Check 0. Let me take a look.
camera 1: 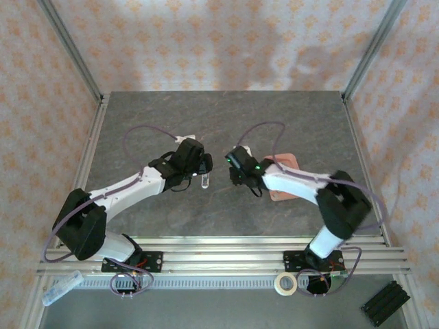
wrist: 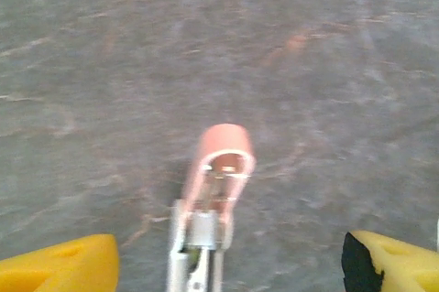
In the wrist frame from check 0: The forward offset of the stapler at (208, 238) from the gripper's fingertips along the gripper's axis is 7.1 cm.
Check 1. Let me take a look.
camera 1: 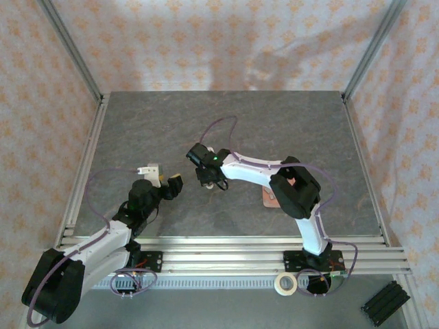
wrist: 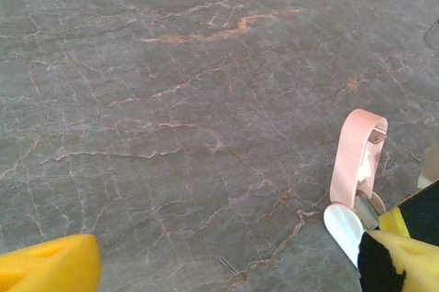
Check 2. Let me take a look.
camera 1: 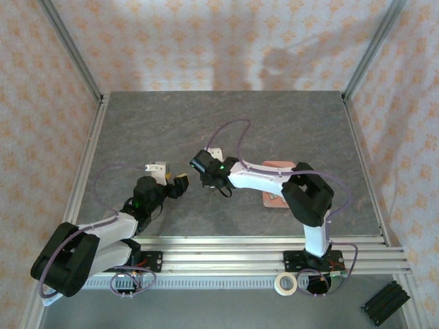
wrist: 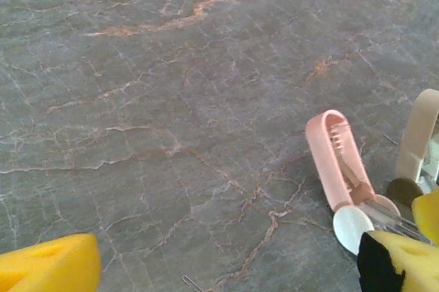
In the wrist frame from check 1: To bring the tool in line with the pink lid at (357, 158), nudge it right.
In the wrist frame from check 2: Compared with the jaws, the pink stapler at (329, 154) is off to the right.
